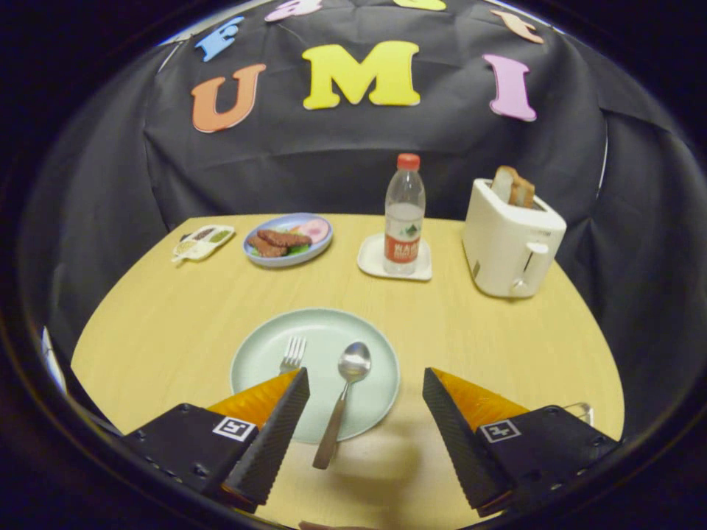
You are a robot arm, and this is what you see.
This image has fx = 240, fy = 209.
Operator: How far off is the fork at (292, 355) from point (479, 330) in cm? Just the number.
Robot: 27
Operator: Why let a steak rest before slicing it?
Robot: Resting helps the meat hold on to its juices when you cut it.
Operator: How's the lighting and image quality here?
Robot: The scene is brightly lit and fairly clear, with strong fisheye distortion and dark corners.
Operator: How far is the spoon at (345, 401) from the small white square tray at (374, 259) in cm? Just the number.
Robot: 31
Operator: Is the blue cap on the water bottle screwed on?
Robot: The bottle's cap is red, not blue.
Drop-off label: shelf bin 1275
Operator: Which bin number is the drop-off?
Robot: Bin 1275
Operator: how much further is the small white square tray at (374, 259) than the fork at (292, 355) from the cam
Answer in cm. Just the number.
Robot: 18
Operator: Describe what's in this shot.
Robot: A wide-angle view of a two-jawed gripper over a wooden table set with a plate, fork, spoon, water bottle, toaster and some food, in front of a dark cloth with colourful letters.
